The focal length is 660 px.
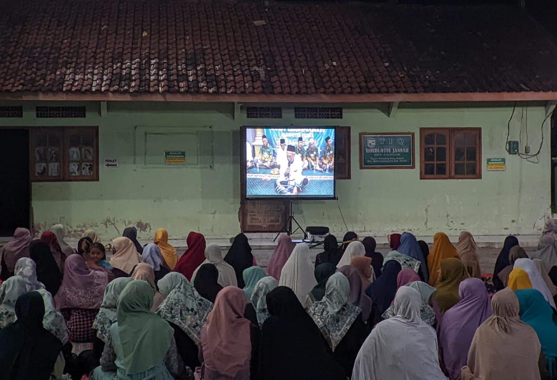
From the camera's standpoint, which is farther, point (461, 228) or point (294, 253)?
point (461, 228)

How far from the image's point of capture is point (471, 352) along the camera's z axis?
3.79 metres

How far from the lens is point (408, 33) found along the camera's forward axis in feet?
41.9

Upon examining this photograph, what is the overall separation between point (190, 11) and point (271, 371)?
10623mm

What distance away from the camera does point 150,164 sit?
11297 mm

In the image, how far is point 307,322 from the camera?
3.62m

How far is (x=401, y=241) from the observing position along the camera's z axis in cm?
693

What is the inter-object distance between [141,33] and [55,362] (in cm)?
922

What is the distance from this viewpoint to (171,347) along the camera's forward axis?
3.78 metres

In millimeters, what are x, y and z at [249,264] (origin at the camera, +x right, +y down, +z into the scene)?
(-300, 783, 6965)

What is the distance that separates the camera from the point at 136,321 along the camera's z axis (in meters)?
3.67

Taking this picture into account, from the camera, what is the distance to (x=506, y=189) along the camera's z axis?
39.0ft

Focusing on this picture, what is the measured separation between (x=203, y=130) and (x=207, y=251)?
5739mm

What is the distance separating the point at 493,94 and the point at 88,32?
7.18 meters

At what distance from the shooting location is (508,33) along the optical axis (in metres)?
13.2

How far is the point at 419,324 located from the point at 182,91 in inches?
303

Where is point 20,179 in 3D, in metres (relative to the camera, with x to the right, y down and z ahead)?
(-4.45, -0.17, 11.40)

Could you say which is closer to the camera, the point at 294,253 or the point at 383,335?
the point at 383,335

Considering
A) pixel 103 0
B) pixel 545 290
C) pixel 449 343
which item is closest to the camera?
pixel 449 343

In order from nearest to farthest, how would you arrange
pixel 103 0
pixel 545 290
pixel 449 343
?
pixel 449 343, pixel 545 290, pixel 103 0

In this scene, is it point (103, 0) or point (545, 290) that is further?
point (103, 0)

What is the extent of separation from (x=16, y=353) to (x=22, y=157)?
27.7ft

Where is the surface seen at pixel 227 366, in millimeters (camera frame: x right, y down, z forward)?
(-298, 1030, 3861)
